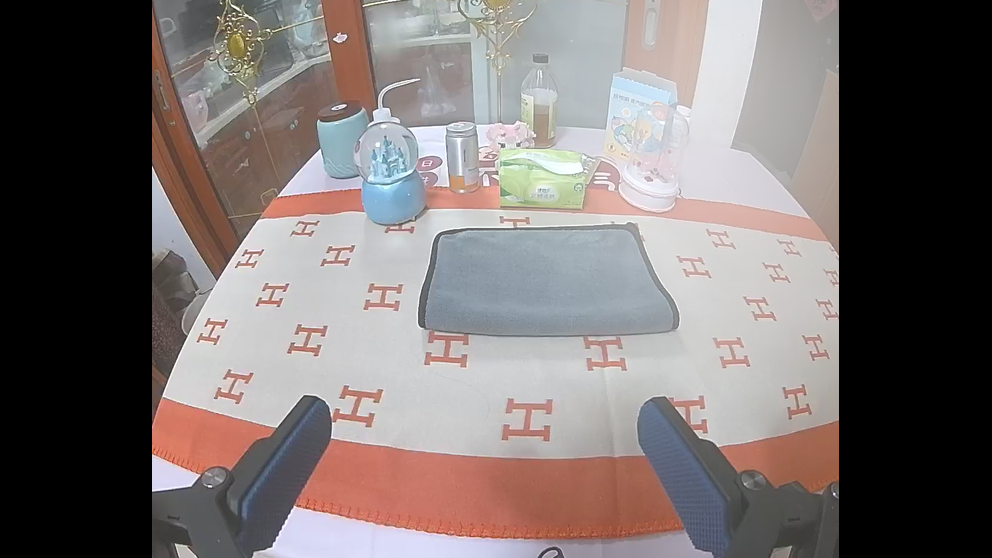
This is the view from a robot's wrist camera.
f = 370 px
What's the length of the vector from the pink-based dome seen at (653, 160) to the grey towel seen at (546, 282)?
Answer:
29 cm.
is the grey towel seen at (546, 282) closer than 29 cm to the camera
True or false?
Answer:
False.
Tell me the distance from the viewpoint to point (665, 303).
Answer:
40 cm.
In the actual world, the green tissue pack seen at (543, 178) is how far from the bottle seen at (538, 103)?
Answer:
23 cm.
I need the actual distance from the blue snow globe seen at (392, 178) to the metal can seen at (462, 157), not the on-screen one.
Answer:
13 cm.
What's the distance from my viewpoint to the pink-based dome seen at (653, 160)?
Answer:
54 cm.
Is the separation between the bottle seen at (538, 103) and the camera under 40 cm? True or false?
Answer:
False.
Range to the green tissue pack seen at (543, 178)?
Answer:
54 cm.
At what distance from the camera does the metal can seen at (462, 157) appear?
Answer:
58 cm.
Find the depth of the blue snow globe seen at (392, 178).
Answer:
51 cm.
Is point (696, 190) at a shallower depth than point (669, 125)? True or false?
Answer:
False.
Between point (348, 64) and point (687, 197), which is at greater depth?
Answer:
Point (348, 64).
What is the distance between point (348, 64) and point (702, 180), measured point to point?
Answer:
84 cm.
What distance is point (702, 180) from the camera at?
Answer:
68 cm.
